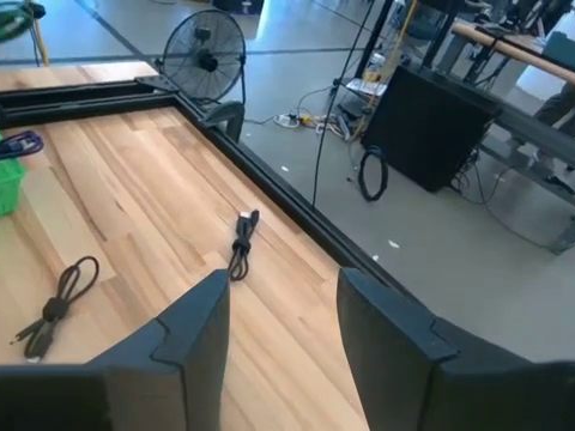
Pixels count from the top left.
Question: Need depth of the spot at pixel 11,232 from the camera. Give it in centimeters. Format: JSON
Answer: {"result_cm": 39.4}

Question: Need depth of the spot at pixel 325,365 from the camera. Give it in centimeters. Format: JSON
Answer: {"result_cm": 40.4}

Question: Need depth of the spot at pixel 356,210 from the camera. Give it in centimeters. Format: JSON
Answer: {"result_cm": 215.6}

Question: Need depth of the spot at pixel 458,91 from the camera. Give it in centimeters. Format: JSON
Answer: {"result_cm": 229.8}

